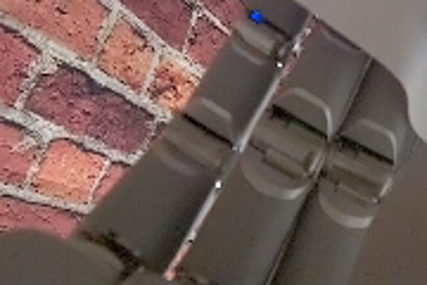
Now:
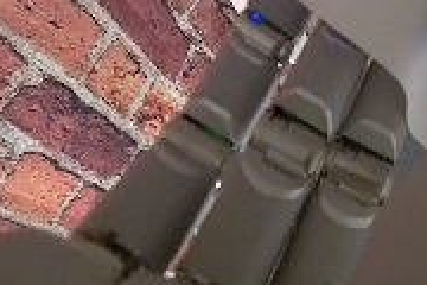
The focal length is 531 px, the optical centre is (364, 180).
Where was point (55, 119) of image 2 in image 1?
[75, 104]
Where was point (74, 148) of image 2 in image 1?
[97, 129]
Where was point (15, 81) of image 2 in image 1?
[32, 72]
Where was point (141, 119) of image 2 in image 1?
[155, 93]
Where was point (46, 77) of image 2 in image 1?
[60, 63]
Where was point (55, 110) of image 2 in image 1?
[74, 95]
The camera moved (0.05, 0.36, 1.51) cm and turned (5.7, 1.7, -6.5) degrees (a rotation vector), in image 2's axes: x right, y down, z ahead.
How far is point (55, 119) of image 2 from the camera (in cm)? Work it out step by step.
In image 1: (75, 104)
Lens distortion: small, but non-square pixels can throw off triangulation
Estimated depth: about 55.0 cm
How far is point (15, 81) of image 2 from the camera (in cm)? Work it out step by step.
In image 1: (32, 72)
Lens distortion: small, but non-square pixels can throw off triangulation
Estimated depth: about 49.3 cm
